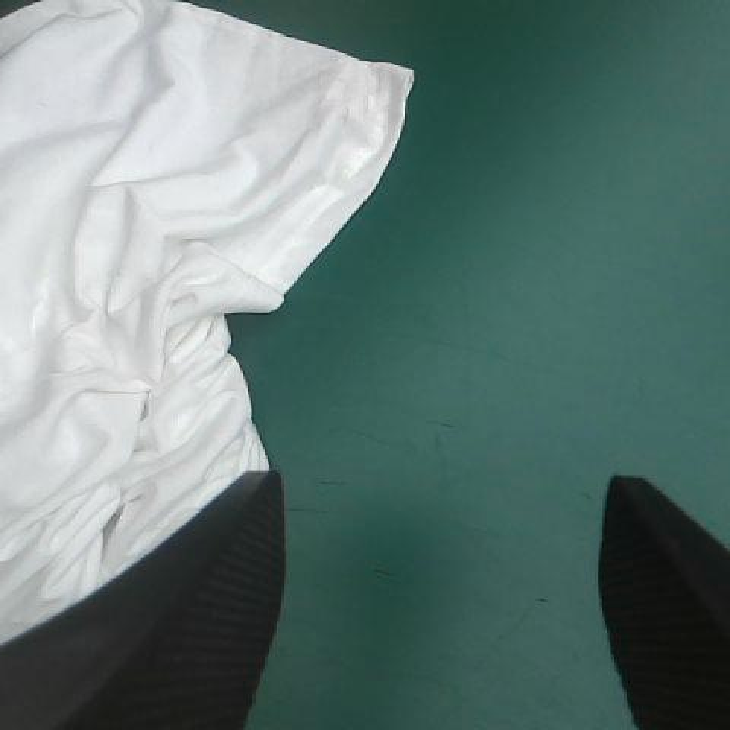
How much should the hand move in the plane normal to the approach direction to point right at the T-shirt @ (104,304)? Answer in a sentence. Move the gripper 16.0 centimeters to the left and 4.3 centimeters down.
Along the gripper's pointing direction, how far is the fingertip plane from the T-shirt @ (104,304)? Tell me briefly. About 23.7 centimeters.
